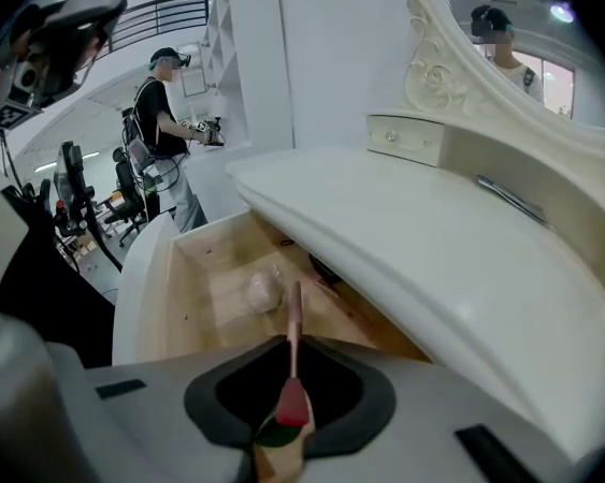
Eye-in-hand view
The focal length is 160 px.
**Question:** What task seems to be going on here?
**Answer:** Moving a slim item into or out of a drawer.

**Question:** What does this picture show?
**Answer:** A gripper holds a slim pinkish item with a red end over an open drawer of a white dressing table, while a person wearing a headset and backpack stands in the background.

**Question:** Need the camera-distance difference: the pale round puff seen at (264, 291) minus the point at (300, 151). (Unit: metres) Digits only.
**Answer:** -0.182

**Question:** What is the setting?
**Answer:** A white dressing table in a bright indoor room.

